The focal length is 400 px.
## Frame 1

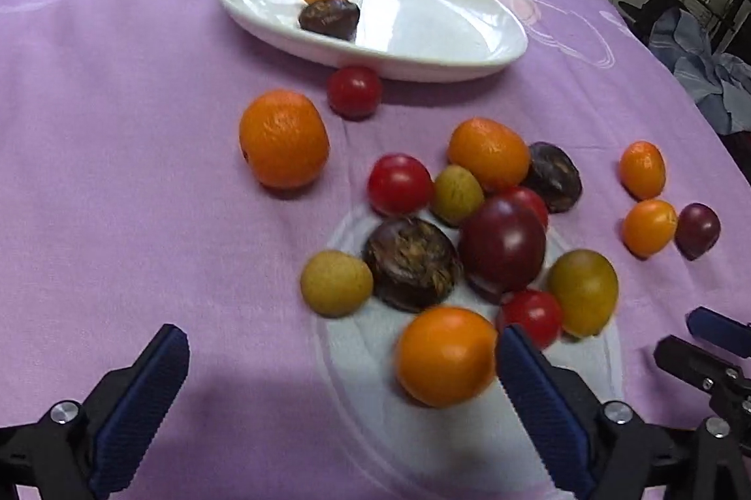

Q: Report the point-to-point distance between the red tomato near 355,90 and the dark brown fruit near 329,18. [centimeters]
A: about 7.1 centimeters
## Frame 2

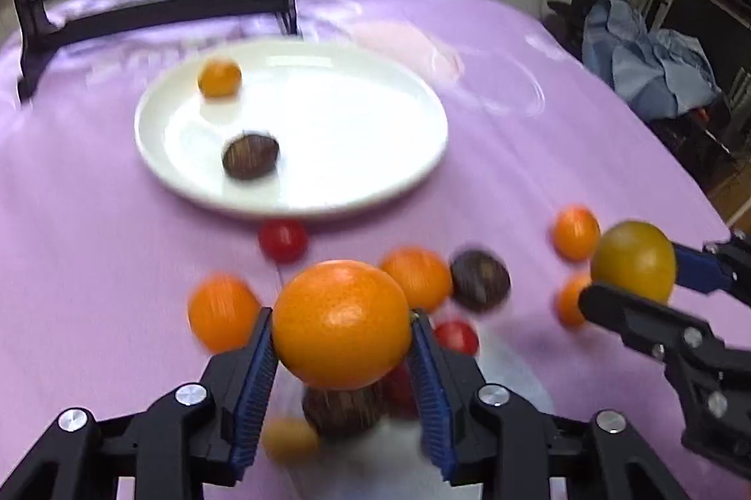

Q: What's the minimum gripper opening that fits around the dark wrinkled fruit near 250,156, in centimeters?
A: about 4.1 centimeters
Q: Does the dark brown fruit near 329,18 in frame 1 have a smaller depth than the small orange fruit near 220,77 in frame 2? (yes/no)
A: yes
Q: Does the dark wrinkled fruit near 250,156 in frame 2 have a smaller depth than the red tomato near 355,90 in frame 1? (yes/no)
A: no
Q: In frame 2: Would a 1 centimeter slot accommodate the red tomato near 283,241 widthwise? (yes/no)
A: no
